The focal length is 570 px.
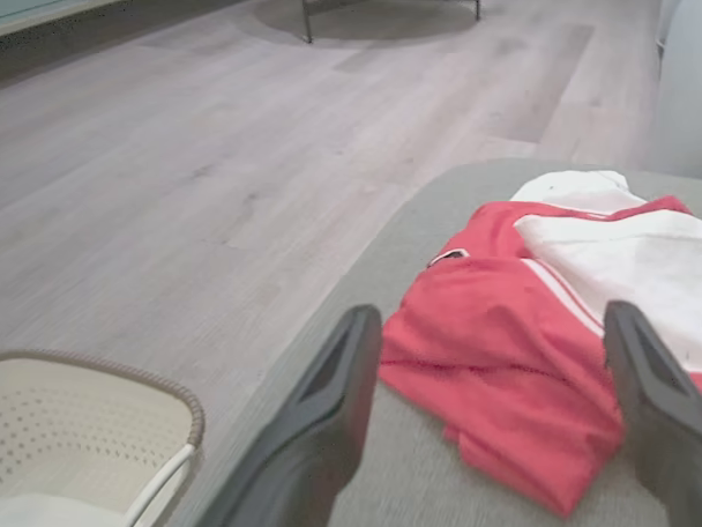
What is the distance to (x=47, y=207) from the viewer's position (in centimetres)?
126.1

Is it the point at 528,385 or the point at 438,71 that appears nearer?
the point at 528,385

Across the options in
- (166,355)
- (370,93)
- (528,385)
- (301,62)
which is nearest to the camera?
(528,385)

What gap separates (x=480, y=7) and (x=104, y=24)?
4.875ft

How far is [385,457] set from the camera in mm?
256

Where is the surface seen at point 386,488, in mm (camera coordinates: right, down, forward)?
(15, 97, 244)

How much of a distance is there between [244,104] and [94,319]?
85.9 cm

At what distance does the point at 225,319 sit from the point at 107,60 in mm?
1417

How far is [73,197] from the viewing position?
128.4cm

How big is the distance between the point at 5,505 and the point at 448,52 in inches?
68.30

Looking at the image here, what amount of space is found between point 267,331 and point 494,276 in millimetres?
651

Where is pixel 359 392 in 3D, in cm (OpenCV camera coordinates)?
(0.2, 2.0, 9.1)

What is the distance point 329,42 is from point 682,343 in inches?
80.38

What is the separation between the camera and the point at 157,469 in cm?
69.1

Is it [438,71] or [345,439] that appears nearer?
[345,439]

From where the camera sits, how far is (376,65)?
1856 millimetres

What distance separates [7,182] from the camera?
136.3 centimetres

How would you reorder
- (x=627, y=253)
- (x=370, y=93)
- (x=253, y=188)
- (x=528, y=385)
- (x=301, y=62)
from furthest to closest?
(x=301, y=62)
(x=370, y=93)
(x=253, y=188)
(x=627, y=253)
(x=528, y=385)

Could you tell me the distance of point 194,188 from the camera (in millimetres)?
1270

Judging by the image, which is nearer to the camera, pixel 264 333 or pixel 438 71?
pixel 264 333

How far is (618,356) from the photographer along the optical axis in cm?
8.8

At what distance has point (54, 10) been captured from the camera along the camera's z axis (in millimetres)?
1902

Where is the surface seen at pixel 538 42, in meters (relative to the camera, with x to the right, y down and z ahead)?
(0.682, -0.820, 1.992)
